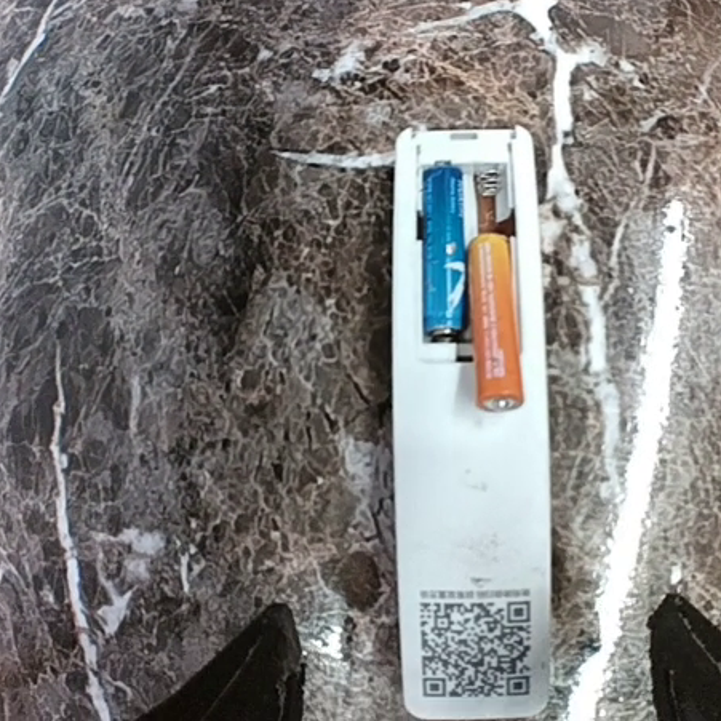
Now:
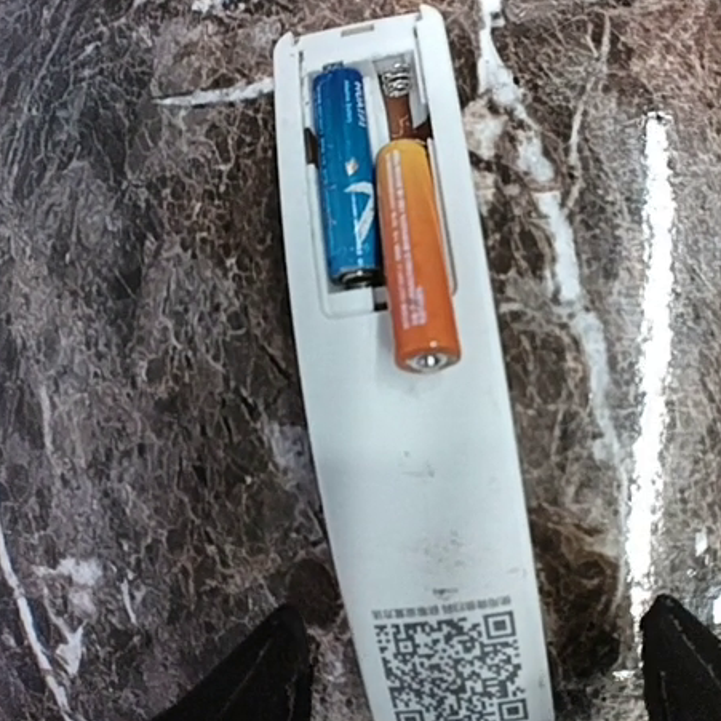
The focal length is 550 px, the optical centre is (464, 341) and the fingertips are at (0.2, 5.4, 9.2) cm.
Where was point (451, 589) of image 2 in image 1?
[486, 579]
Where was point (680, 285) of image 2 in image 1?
[682, 370]
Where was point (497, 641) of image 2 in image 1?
[515, 625]
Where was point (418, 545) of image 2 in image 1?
[465, 542]
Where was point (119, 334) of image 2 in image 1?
[220, 344]
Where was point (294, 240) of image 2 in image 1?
[401, 297]
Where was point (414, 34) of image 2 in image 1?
[509, 149]
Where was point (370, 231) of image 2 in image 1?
[460, 300]
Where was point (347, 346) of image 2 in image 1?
[433, 384]
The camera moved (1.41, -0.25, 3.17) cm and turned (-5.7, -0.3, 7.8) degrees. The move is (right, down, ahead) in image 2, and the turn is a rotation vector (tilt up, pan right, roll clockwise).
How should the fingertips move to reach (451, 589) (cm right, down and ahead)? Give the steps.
Same point in image 1: (486, 579)
Lens distortion: large, but it mostly cancels out here
Without the rotation = (486, 579) rotated by (5.7, 0.3, -7.8) degrees = (515, 512)
Shift in y = 512 - 589 = -77 px
Pixels from centre = 512 - 341 = 171 px
Depth = (focal length × move down - pixels from centre × move ahead) / shift = (550 × (-0.25) - 171 × 3.17) / (-77) = (-137.5 - 542.07) / (-77) = -679.57 / (-77) = 8.8 cm
Right of the camera ≈ -0.2 cm
Down from the camera ≈ 4.3 cm
Offset = (right, down, depth) - fingertips = (-0.2, 4.3, 8.8) - (0.2, 5.4, 9.2) = (-0.4, -1.1, -0.4) cm
Between the fingers? maybe
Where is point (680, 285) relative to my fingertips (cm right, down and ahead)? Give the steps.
Same point in image 1: (682, 370)
Lens distortion: small
Without the rotation = (682, 370) rotated by (5.7, 0.3, -7.8) degrees = (684, 285)
Shift in x = 684 - 680 = 4 px, too small to triangulate
Depth ≈ 11.2 cm
Right of the camera ≈ 4.7 cm
Down from the camera ≈ -1.2 cm
Offset = (right, down, depth) - fingertips = (4.7, -1.2, 11.2) - (0.2, 5.4, 9.2) = (4.5, -6.6, 2.0) cm
Between the fingers? no
